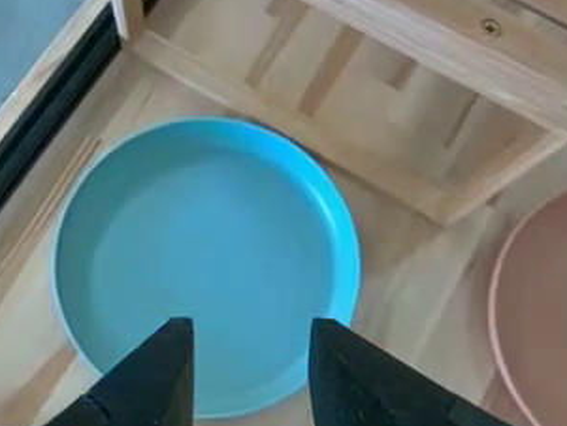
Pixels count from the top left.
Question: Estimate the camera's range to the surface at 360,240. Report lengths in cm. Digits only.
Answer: 40.6

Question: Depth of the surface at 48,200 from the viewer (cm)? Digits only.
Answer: 38.6

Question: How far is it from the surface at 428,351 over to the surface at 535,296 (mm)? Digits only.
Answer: 78

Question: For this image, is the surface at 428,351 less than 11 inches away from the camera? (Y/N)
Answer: N

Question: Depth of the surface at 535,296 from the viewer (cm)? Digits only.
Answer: 40.6

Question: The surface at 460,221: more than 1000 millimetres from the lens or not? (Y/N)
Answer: N

